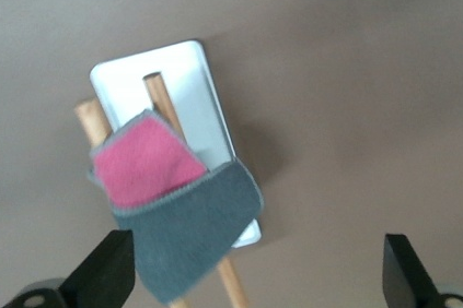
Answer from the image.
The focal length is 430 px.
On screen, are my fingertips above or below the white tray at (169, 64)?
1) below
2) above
1)
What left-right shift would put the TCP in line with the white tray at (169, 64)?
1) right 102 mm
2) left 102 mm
2)
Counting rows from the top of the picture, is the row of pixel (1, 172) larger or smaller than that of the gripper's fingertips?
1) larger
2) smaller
2)
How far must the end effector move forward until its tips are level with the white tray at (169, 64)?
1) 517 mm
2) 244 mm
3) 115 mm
2)
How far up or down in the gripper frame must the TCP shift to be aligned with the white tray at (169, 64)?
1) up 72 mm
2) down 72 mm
1)
